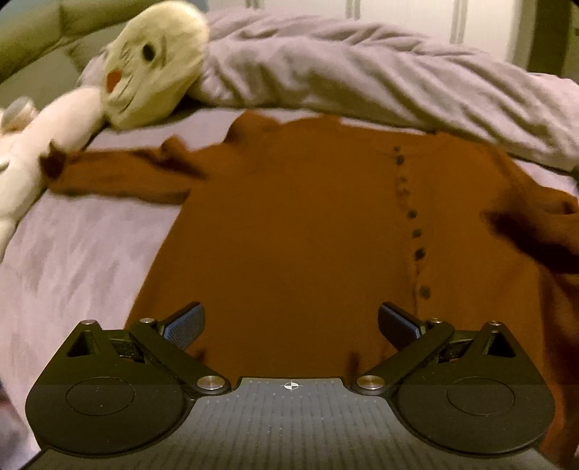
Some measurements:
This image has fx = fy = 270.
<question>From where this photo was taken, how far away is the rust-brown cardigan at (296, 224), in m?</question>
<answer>The camera is separated from the rust-brown cardigan at (296, 224) by 0.250m.</answer>
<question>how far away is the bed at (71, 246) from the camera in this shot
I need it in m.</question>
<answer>Seen from the camera, the bed at (71, 246) lies at a depth of 0.257m.</answer>
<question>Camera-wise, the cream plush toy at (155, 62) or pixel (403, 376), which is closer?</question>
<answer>Comparing the cream plush toy at (155, 62) and pixel (403, 376), the smaller distance from the camera belongs to pixel (403, 376).</answer>
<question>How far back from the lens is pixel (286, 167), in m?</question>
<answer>The camera is separated from pixel (286, 167) by 0.308m.</answer>
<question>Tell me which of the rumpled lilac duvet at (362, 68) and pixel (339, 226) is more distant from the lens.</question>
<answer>Ranking the rumpled lilac duvet at (362, 68) and pixel (339, 226) by depth, the farther comes out as the rumpled lilac duvet at (362, 68).</answer>
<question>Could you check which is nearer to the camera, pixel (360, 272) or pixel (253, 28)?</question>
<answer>Between pixel (360, 272) and pixel (253, 28), the one more in the foreground is pixel (360, 272).</answer>
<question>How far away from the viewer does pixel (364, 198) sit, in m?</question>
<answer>The range from the camera to pixel (364, 198) is 0.276m.</answer>
